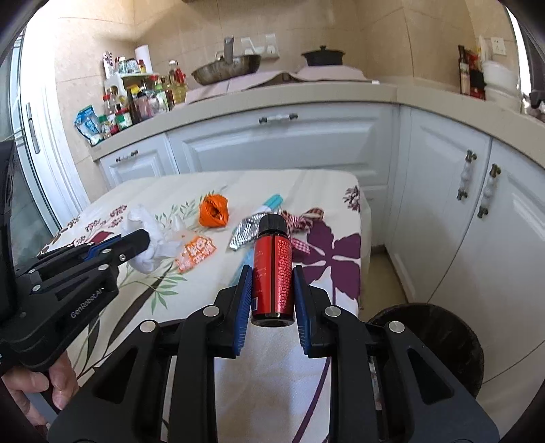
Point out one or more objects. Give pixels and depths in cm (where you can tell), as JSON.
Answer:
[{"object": "orange wrapper", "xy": [213, 210], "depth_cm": 28.0}, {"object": "printed plastic bag", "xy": [196, 252], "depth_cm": 23.5}, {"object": "dark bin", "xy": [439, 334]}, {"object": "red bottle", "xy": [273, 269], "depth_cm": 11.0}]

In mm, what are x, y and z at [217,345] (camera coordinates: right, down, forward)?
(-20, 45, 64)

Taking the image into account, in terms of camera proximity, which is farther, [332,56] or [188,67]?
[188,67]

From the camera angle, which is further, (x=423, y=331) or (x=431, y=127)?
(x=431, y=127)

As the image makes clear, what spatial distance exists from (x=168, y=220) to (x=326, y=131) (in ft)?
1.75

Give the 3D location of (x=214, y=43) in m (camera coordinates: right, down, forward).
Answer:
(-0.326, -0.981, 0.828)

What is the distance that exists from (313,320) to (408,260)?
757 millimetres

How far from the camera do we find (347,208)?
0.28 m

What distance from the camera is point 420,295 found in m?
0.55

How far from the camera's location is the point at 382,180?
708 millimetres

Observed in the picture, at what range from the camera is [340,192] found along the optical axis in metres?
0.32

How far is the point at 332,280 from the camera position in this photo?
18.5cm

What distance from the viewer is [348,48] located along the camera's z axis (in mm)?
821

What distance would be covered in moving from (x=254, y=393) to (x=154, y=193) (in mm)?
472

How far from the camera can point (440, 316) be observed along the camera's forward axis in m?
0.27

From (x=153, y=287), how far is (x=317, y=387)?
199 millimetres

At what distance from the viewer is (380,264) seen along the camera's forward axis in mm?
865

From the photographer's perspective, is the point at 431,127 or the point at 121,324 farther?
the point at 431,127
